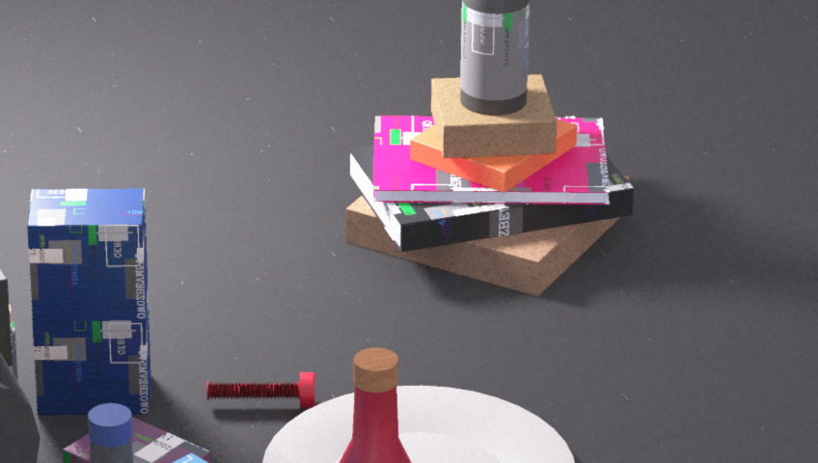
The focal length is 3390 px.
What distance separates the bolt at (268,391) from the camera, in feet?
Approximately 9.1 feet
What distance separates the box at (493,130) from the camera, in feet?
Approximately 9.7 feet
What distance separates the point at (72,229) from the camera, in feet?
Approximately 8.8 feet
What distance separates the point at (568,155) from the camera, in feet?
Approximately 9.9 feet
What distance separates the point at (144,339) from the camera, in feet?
Approximately 9.0 feet
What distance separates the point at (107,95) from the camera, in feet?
Approximately 10.8 feet
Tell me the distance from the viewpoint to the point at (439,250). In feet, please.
Approximately 9.8 feet
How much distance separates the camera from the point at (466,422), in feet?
Approximately 9.0 feet
